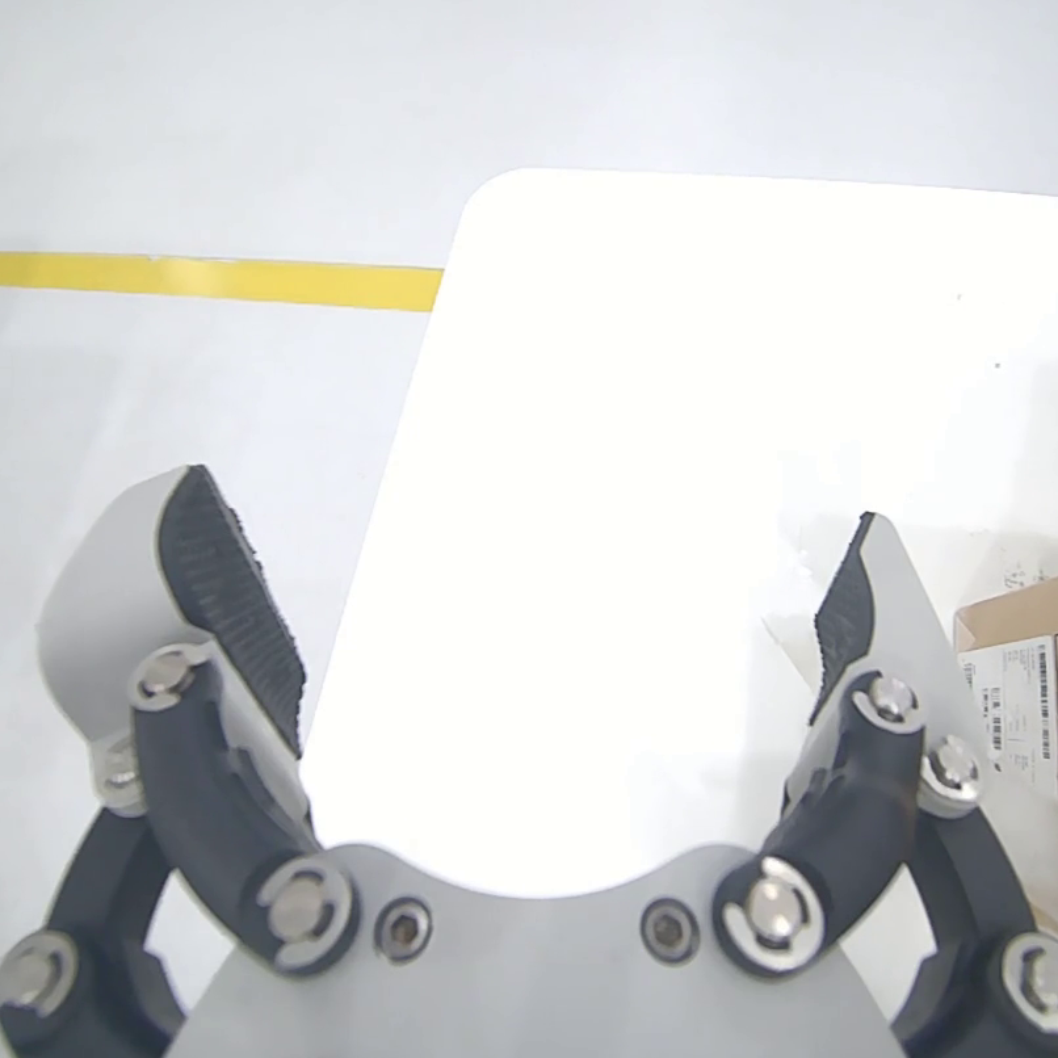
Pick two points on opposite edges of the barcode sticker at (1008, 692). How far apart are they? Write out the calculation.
Real size: about 5.7 cm
Edges: (1007, 643), (1011, 773)
Size in the image = sqrt((1011 - 1007)^2 + (773 - 643)^2) = 130 px
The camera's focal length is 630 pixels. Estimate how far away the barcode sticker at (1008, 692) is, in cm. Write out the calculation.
Distance from the camera = focal length * real size / size in the image = 630 * 5.7 / 130 = 27.6 cm
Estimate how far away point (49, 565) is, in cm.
117.5
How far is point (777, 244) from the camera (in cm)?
44.9
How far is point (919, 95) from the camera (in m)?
1.21
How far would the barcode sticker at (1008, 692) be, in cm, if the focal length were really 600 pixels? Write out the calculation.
Distance from the camera = focal length * real size / size in the image = 600 * 5.7 / 130 = 26.3 cm
